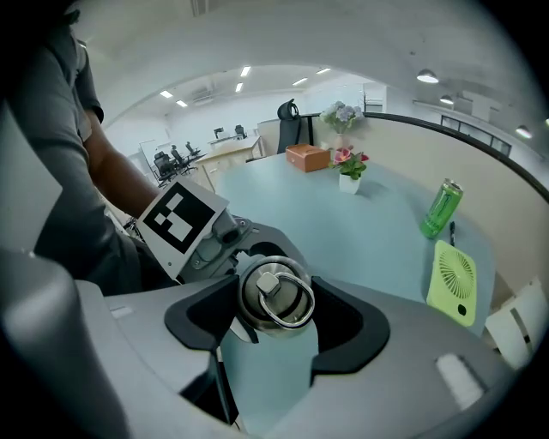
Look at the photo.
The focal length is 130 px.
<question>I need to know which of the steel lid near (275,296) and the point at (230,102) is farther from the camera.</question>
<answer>the point at (230,102)</answer>
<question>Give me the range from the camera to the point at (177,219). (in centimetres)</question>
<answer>9.8 centimetres</answer>
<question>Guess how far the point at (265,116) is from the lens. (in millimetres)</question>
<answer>4667 millimetres</answer>
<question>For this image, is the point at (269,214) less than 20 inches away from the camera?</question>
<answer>yep</answer>
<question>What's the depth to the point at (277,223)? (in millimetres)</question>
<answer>356 millimetres</answer>
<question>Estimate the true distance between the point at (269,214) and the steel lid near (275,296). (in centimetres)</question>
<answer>31.0 centimetres</answer>
